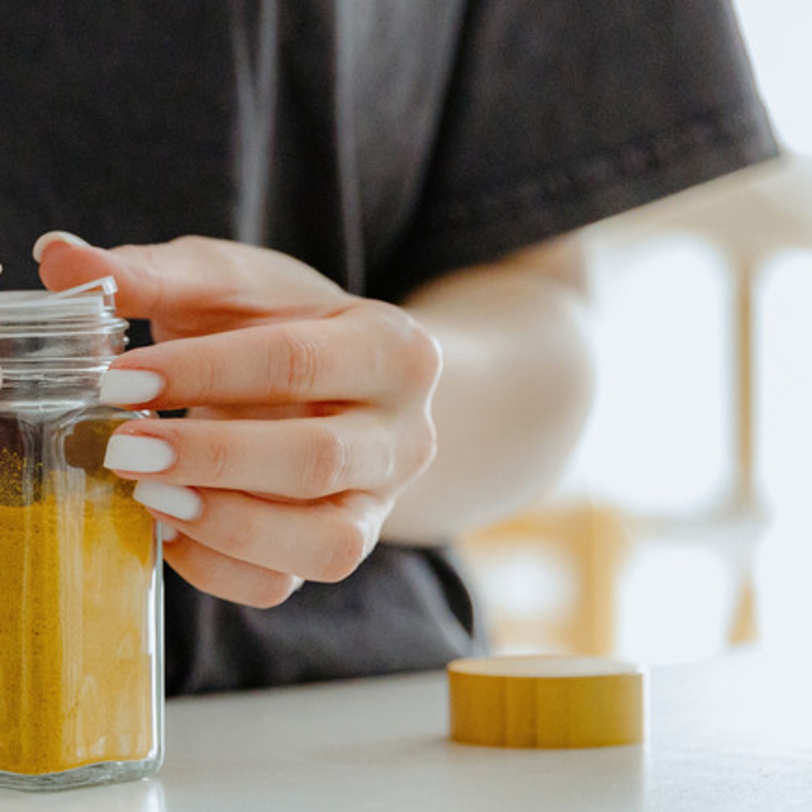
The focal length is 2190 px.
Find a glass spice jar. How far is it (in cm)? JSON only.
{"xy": [39, 568], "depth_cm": 43.1}
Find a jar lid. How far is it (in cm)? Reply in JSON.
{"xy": [545, 701], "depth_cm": 48.2}
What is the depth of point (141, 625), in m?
0.449
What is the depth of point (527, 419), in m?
0.602
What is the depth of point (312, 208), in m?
0.602
